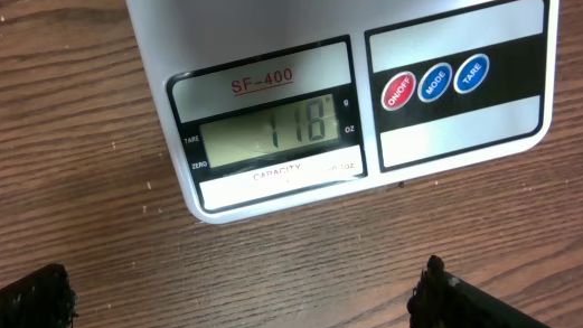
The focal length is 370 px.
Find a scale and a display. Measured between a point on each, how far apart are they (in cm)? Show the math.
Scale: pixel (335, 94), depth ≈ 13.7 cm
Display: pixel (290, 127), depth ≈ 13.9 cm
Offset across the image ≈ 2.0 cm
Depth offset = 13.9 - 13.7 = 0.2 cm
Straight-line distance = sqrt(offset across the image^2 + depth offset^2) = sqrt(2.0^2 + 0.2^2) = 2.0 cm
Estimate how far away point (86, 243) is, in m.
0.164
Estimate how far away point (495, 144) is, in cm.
14.7
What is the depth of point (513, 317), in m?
0.068
